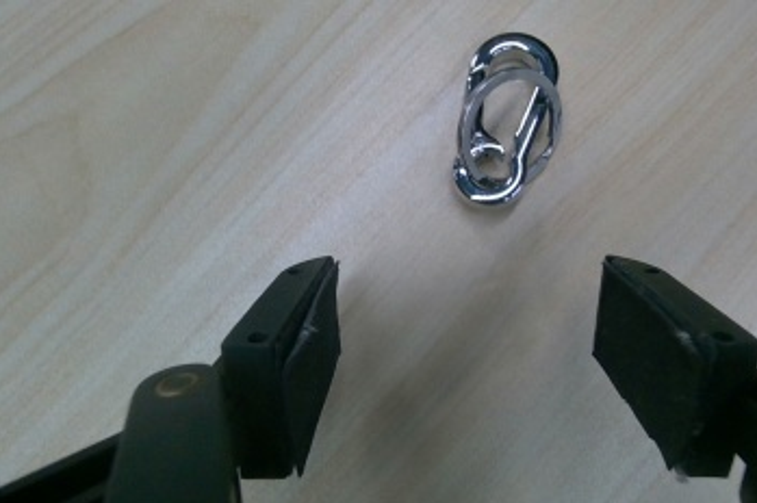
The real width of the silver carabiner at (x=512, y=59) is roughly 2.6 cm.
Tip to tip, the silver carabiner at (x=512, y=59) measures about 4.6 cm.
The camera depth at the silver carabiner at (x=512, y=59) is 12.7 cm.
